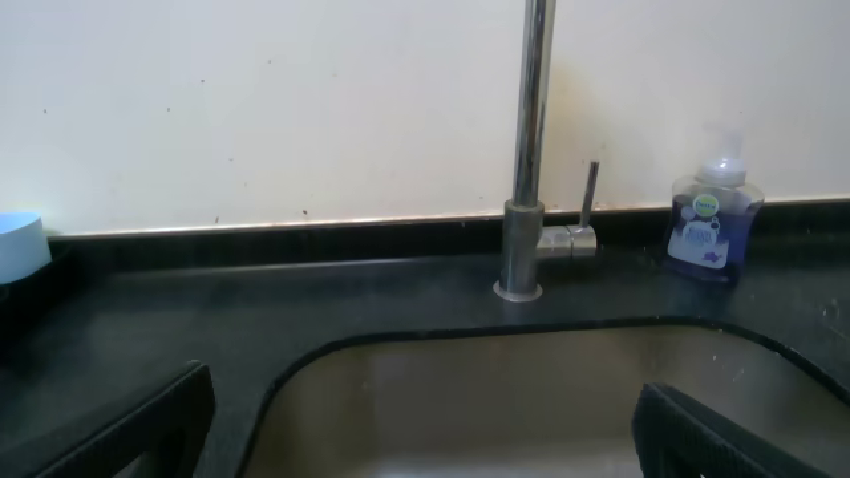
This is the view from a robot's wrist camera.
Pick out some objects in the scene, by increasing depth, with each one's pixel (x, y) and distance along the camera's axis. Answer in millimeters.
1. chrome faucet: [525, 239], 398 mm
2. metal sink: [553, 404], 417 mm
3. purple soap bottle: [715, 209], 426 mm

